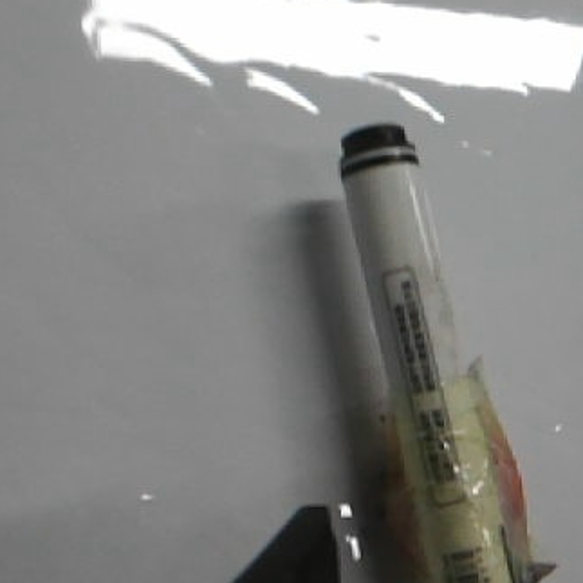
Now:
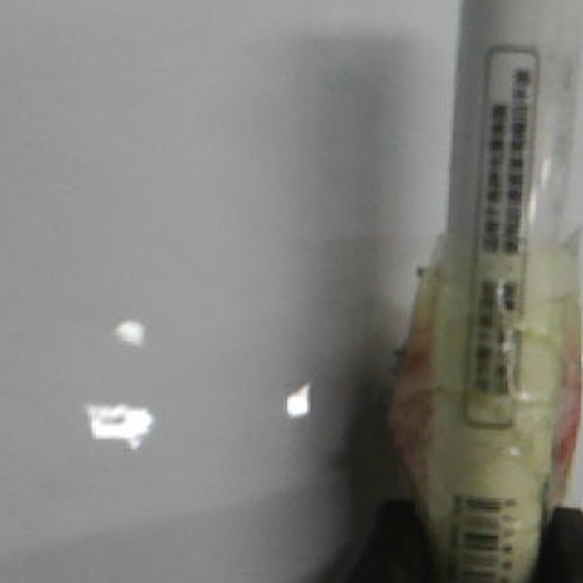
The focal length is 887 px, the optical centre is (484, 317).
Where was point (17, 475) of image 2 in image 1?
[210, 548]
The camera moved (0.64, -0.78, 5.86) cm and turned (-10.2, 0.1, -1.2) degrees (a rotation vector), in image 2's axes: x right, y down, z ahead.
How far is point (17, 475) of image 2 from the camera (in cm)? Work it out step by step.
Match in image 1: (210, 548)
Lens distortion: small
With the camera's turn undone = (210, 548) rotated by (10.2, -0.1, 1.2) degrees = (213, 380)
Shift in x = 213 - 17 = 196 px
Pixels from centre = 213 - 484 = -271 px
Depth = (focal length * move right - pixels from centre * move ahead) / shift = (887 * 0.64 - (-271) * 5.86) / 196 = (567.68 - (-1588.06)) / 196 = 2155.74 / 196 = 11.0 cm
